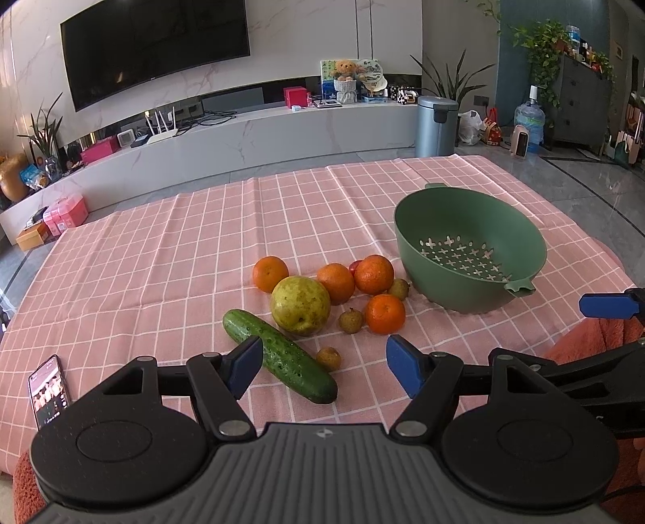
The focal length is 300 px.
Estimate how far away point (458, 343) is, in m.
0.294
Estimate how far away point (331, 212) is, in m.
0.504
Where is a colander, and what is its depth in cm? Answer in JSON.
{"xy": [469, 250], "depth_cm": 40.8}
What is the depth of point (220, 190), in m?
0.603
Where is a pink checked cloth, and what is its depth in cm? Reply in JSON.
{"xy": [148, 279], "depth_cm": 40.1}
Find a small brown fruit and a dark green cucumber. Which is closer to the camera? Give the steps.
Small brown fruit: at (350, 321), depth ≈ 30.5 cm
Dark green cucumber: at (287, 361), depth ≈ 25.7 cm
Compare the depths: 25.7 < 30.5
Closer: dark green cucumber
